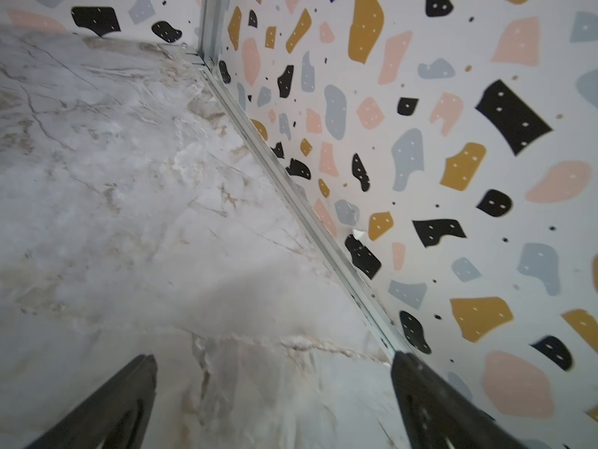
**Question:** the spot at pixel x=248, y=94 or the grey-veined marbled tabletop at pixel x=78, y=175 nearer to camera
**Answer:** The grey-veined marbled tabletop at pixel x=78, y=175 is closest.

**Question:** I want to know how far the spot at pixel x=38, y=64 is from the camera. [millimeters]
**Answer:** 254 millimeters or so.

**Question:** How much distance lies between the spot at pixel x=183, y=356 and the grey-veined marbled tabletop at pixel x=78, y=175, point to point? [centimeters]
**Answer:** Close to 17.6 centimeters.

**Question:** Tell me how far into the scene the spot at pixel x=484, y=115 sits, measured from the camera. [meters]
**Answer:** The camera is 0.212 meters from the spot at pixel x=484, y=115.

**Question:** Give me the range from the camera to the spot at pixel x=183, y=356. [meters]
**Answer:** About 0.170 meters.

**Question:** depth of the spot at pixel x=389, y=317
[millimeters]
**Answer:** The camera is 318 millimeters from the spot at pixel x=389, y=317.

